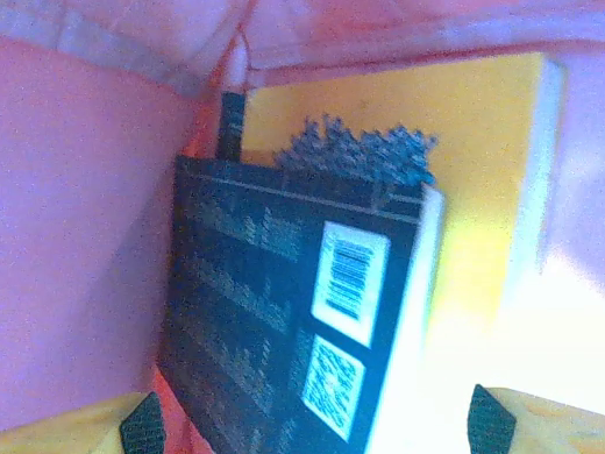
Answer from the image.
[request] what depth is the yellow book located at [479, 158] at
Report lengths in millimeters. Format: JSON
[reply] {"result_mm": 117}
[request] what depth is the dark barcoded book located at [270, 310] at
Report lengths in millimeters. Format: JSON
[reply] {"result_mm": 176}
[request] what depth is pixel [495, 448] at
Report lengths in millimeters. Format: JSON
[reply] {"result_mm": 79}
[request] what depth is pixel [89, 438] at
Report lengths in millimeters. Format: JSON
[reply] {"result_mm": 69}
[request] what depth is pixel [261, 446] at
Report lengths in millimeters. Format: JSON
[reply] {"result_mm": 175}
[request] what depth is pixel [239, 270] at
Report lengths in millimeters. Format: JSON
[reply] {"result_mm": 197}
